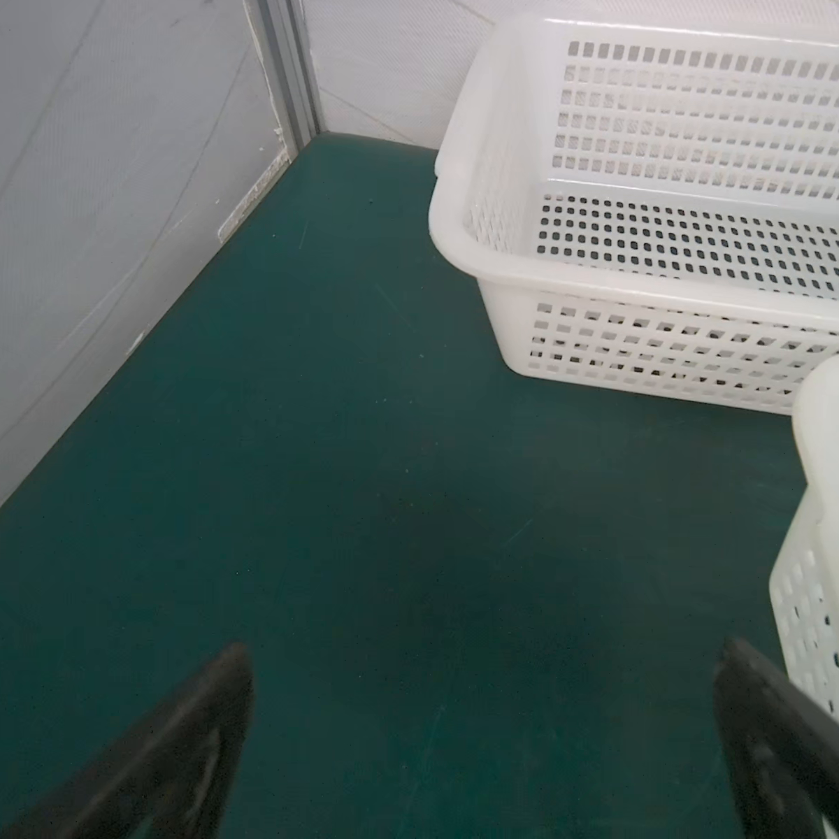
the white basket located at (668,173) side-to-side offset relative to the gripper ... Right by 0.146 metres
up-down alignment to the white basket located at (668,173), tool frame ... Up by 0.074 metres
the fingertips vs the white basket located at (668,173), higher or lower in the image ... Lower
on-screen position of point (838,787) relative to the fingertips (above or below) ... Below
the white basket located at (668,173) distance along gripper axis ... 0.340 metres
